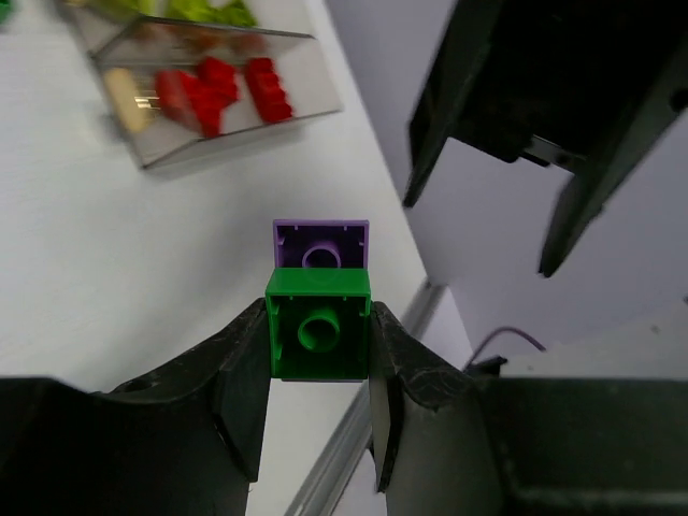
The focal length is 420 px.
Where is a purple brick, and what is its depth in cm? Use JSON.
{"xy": [304, 242], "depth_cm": 14.7}
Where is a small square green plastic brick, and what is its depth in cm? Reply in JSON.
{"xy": [318, 306], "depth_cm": 13.4}
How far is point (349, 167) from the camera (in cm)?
56.6
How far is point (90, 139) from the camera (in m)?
0.276
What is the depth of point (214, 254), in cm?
34.5
